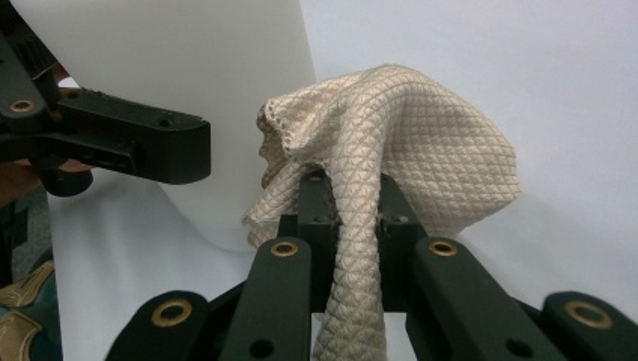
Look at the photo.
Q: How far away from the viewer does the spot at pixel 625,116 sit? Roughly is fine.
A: 7 inches
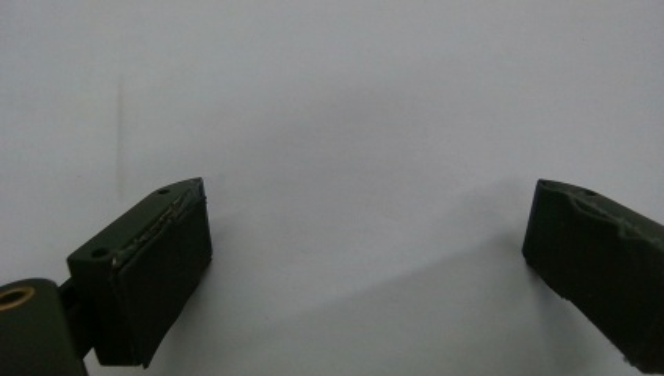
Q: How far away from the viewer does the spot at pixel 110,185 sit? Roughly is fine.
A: 5 inches
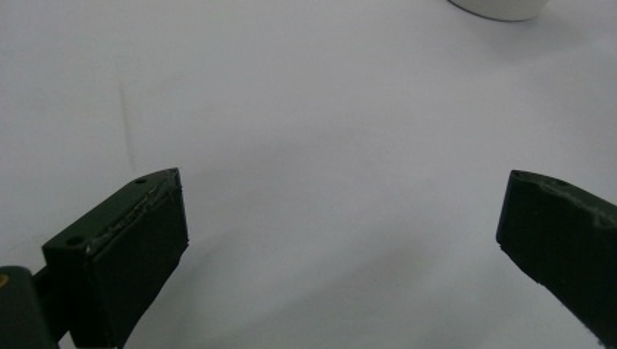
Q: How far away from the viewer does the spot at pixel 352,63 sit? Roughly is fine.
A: 7 inches
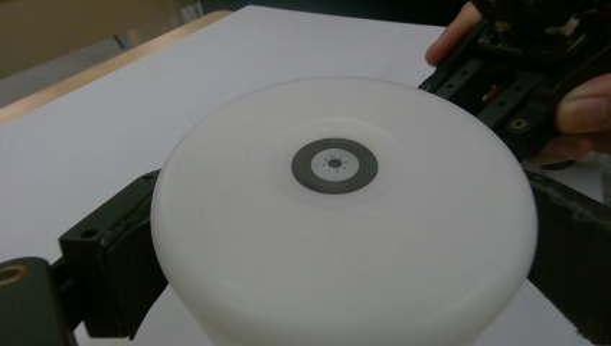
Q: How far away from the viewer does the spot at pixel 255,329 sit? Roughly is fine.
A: 2 inches
